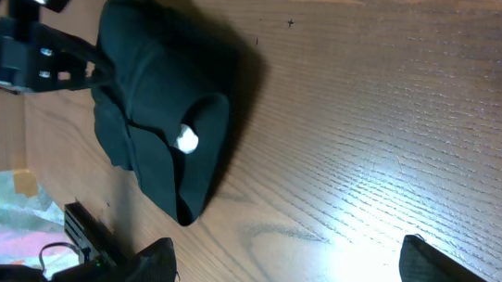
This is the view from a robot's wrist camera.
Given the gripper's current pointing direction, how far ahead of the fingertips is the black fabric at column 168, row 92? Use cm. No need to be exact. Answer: 19 centimetres
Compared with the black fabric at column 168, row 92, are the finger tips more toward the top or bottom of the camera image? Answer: Bottom
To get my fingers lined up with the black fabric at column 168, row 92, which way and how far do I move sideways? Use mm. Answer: Left 105 millimetres
